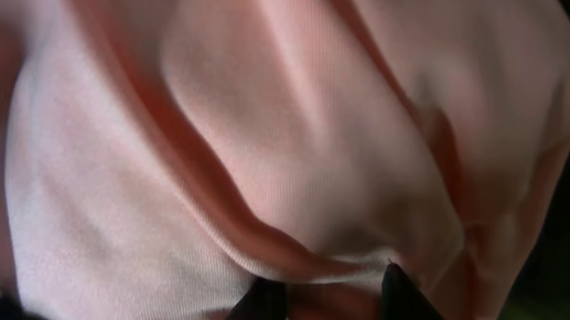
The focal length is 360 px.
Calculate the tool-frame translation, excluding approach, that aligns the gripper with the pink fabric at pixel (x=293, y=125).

You'd move 10 millimetres left and 43 millimetres up.

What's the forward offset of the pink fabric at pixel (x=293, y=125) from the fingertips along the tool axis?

Looks like 14 millimetres.

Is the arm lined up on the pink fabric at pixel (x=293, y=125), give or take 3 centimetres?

Nope

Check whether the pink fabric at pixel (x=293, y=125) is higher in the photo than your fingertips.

Yep.

